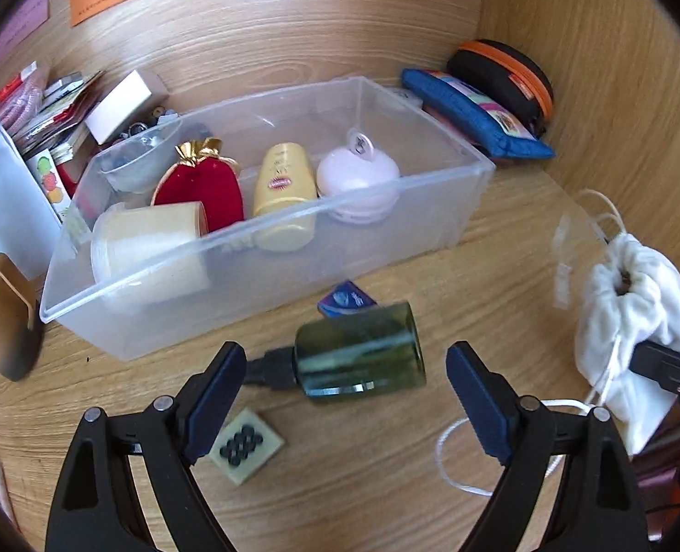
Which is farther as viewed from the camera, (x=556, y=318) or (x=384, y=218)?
(x=556, y=318)

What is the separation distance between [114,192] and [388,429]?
28.3cm

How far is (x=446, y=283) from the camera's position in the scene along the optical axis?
7.25 inches

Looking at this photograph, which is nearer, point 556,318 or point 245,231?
point 245,231

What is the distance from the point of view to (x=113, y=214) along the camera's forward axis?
4.75 inches

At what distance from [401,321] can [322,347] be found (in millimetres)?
37

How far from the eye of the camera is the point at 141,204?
21.7 centimetres

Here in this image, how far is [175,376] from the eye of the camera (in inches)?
5.54

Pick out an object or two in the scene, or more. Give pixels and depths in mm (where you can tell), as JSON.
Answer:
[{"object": "wooden desk", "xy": [484, 270], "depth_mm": 191}, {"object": "clear bin", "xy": [273, 248]}, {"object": "blurred green bottle", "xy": [360, 351], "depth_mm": 118}, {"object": "white drawstring pouch", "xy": [631, 321]}]

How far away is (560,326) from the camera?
163mm

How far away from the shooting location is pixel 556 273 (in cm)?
19.1

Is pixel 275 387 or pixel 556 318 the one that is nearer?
pixel 275 387

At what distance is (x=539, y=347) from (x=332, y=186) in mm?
183

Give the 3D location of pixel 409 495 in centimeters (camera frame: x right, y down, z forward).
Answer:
(3.4, 11.3, 10.9)

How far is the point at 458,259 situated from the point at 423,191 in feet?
0.278

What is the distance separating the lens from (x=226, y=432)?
0.112m

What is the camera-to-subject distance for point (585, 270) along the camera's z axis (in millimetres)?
195

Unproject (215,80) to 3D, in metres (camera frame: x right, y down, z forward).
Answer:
(-0.143, -0.219, 0.240)
